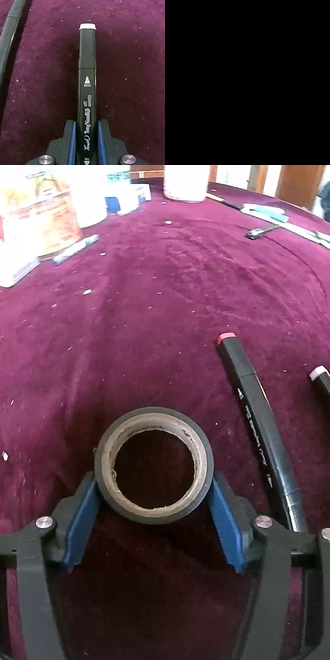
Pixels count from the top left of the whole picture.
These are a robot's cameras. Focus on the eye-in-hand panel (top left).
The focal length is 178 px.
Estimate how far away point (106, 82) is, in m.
0.134
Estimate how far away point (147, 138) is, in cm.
12.2
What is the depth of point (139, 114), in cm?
12.7
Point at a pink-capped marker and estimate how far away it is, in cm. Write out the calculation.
Position in the image: (87, 111)
Edge pixels: (76, 120), (97, 120)
Apparent size = 97 - 76 = 21 px
True size ~ 1.4 cm
Depth = focal length * true size / apparent size = 178 * 1.4 / 21 = 11.9 cm
